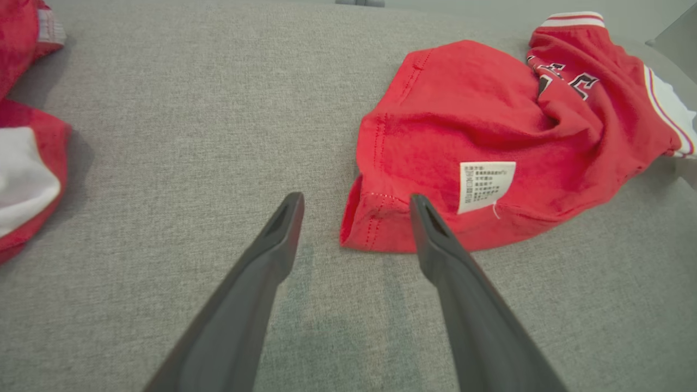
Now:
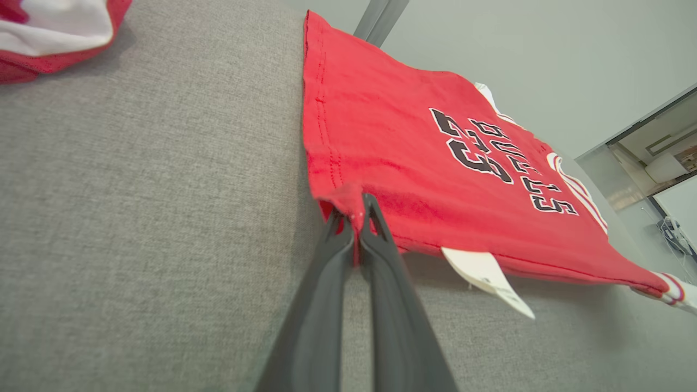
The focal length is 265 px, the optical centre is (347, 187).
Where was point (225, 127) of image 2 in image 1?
[201, 224]
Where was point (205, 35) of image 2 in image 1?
[158, 110]
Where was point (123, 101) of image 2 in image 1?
[101, 237]
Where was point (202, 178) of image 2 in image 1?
[191, 296]
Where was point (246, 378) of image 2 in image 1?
out of view
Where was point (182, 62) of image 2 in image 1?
[142, 160]
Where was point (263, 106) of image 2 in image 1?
[235, 178]
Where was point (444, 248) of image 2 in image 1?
moved
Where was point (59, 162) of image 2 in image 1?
[69, 327]
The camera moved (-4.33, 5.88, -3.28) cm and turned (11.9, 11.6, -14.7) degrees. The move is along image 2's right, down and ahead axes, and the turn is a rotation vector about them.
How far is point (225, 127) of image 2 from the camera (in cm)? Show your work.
Same point in image 1: (201, 224)
Lens distortion: small
With the camera's turn undone = (201, 224) rotated by (-11.9, -11.6, 14.7) degrees = (99, 238)
Disparity in x = 99 - 225 = -126 px
Pixels from centre = 99 - 347 = -248 px
Depth = (focal length · move right - pixels from centre · move ahead) / disparity = (265 · (-4.33) - (-248) · (-3.28)) / (-126) = (-1147.45 - 813.44) / (-126) = -1960.89 / (-126) = 15.6 cm
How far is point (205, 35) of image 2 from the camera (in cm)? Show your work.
Same point in image 1: (158, 110)
Lens distortion: small
With the camera's turn undone = (158, 110) rotated by (-11.9, -11.6, 14.7) degrees = (103, 101)
Disparity in x = 103 - 205 = -102 px
Pixels from centre = 103 - 347 = -244 px
Depth = (focal length · move right - pixels from centre · move ahead) / disparity = (265 · (-4.33) - (-244) · (-3.28)) / (-102) = (-1147.45 - 800.32) / (-102) = -1947.77 / (-102) = 19.1 cm
